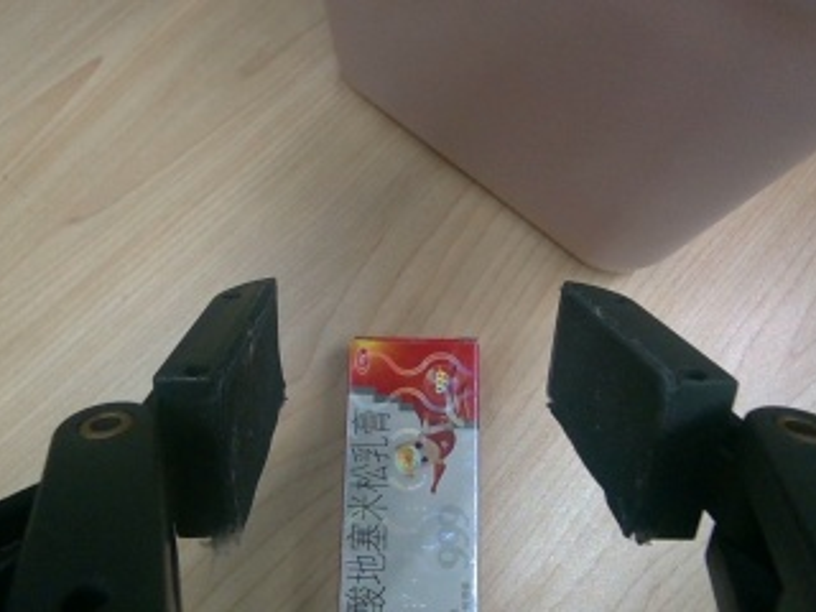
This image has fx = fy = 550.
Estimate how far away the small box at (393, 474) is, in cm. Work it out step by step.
Physical size ≈ 3.7 cm
Opposite edges: (344, 474), (474, 476)
Size in the image = √((474 - 344)² + (476 - 474)²) = 130 px
Distance from the camera = focal length × physical size / size in the image = 550 × 3.7 / 130 = 15.7 cm
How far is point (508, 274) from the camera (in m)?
0.196
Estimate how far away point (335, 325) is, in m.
0.196
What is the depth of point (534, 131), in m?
0.153
